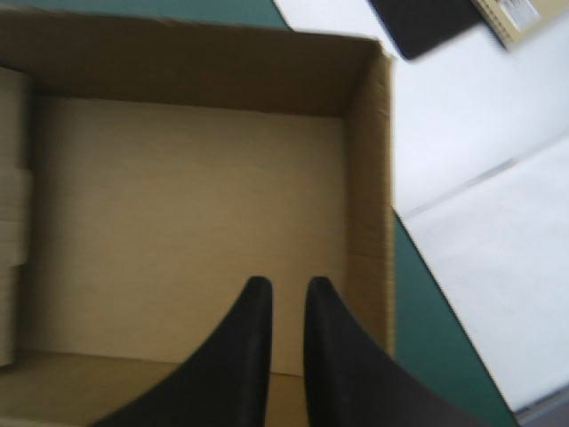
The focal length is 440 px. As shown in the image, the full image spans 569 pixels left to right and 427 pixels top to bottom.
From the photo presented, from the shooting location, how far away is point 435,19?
0.354 metres

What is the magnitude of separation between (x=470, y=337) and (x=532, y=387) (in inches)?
2.22

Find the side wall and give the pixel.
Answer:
(369, 178)

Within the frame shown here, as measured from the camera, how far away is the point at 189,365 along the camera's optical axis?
7.7 cm

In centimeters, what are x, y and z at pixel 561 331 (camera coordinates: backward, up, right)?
(-32.2, -10.1, 20.2)

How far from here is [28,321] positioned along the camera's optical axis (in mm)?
307

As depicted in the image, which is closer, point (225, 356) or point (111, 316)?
point (225, 356)

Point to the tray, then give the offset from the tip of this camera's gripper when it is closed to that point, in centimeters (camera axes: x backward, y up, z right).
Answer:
(179, 205), offset (-19.4, 2.3, -7.6)

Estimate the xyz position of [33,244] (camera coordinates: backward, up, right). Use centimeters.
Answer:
(-31.4, -3.6, -17.7)

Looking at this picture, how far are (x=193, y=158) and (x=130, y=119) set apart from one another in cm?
5.6

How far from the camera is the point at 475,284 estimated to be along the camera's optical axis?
1.068 feet

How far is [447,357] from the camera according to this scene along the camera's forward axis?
12.06 inches

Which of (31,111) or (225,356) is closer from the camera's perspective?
(225,356)

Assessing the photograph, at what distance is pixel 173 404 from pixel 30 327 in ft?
0.976

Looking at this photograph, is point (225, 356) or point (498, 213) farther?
point (498, 213)

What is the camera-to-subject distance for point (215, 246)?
31.2 cm

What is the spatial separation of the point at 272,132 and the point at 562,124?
223 millimetres

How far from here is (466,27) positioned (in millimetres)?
352

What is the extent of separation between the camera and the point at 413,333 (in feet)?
1.013
